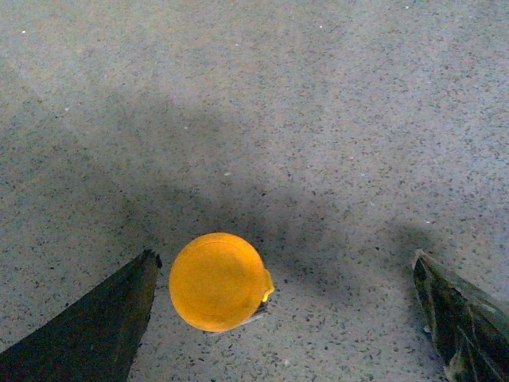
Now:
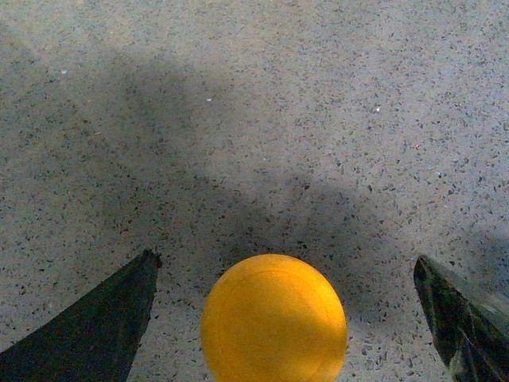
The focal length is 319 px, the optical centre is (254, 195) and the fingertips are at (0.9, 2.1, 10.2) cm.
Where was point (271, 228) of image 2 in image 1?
[235, 227]
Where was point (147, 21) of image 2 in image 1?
[135, 65]
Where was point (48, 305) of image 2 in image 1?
[58, 295]
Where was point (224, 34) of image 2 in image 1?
[198, 74]
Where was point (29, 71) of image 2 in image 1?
[37, 109]
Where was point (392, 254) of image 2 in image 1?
[330, 243]
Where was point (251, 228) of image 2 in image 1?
[219, 227]
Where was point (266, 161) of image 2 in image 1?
[231, 175]
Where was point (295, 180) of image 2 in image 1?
[254, 189]
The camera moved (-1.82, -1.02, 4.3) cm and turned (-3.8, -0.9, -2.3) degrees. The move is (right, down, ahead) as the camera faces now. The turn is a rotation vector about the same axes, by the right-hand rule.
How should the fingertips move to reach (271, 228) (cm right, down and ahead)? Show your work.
Same point in image 1: (235, 227)
Lens distortion: small
Without the rotation = (235, 227) rotated by (3.8, 0.9, 2.3) degrees = (239, 205)
Shift in x = 239 - 271 = -32 px
Pixels from centre = 239 - 254 = -15 px
Depth = (focal length · move right - pixels from centre · move ahead) / shift = (319 · (-1.82) - (-15) · 4.3) / (-32) = (-580.58 - (-64.5)) / (-32) = -516.08 / (-32) = 16.1 cm
Right of the camera = (x - centre x) · depth / focal length = (271 - 254) · 16.1 / 319 = 0.9 cm
Down from the camera = (y - centre y) · depth / focal length = (228 - 195) · 16.1 / 319 = 1.7 cm
From the fingertips = (right, down, depth) - fingertips = (0.9, 1.7, 16.1) - (0.9, 2.1, 10.2) = (0.0, -0.4, 5.9) cm
Would the fingertips close on that exact spot? no
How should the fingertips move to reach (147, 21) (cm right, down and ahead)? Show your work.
Same point in image 1: (135, 65)
Lens distortion: small
Without the rotation = (135, 65) rotated by (3.8, 0.9, 2.3) degrees = (143, 36)
Shift in y = 36 - 21 = 15 px
Pixels from centre = 36 - 195 = -159 px
Depth = (focal length · move down - pixels from centre · move ahead) / shift = (319 · (-1.02) - (-159) · 4.3) / 15 = (-325.38 - (-683.7)) / 15 = 358.32 / 15 = 23.9 cm
Right of the camera ≈ -8.1 cm
Down from the camera ≈ -13.2 cm
From the fingertips = (right, down, depth) - fingertips = (-8.1, -13.2, 23.9) - (0.9, 2.1, 10.2) = (-9.0, -15.3, 13.7) cm
Would the fingertips close on that exact spot? no
